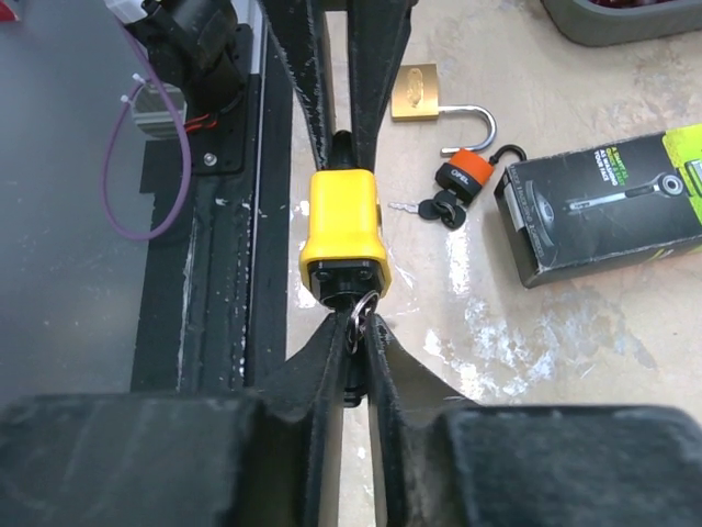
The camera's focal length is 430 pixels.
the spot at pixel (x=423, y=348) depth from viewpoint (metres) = 0.404
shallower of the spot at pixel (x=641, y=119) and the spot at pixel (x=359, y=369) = spot at pixel (x=359, y=369)
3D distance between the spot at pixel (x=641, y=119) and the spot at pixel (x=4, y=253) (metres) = 0.697
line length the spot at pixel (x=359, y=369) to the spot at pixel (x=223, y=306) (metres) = 0.323
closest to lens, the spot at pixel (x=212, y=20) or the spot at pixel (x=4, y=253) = spot at pixel (x=212, y=20)
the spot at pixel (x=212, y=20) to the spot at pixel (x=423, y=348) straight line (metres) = 0.353
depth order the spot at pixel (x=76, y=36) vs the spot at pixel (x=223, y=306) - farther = spot at pixel (x=76, y=36)
